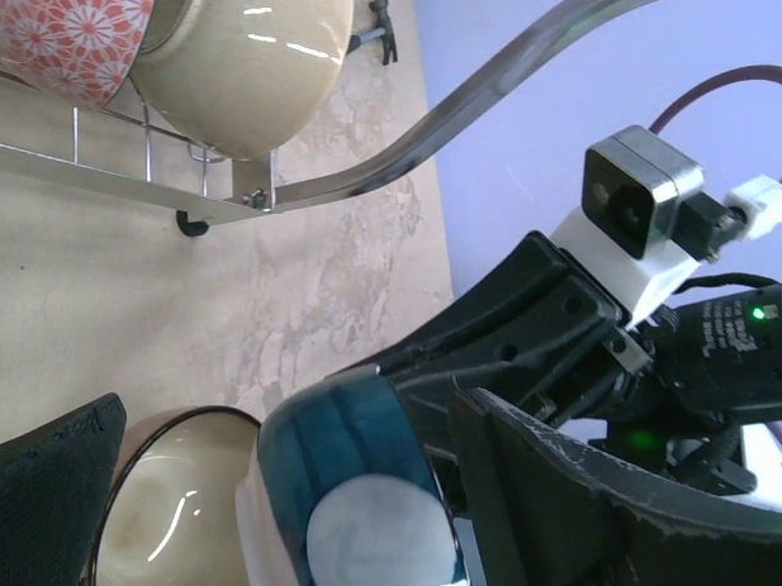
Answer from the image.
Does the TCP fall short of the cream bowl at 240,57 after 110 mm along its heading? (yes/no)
Yes
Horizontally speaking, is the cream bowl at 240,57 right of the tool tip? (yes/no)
No
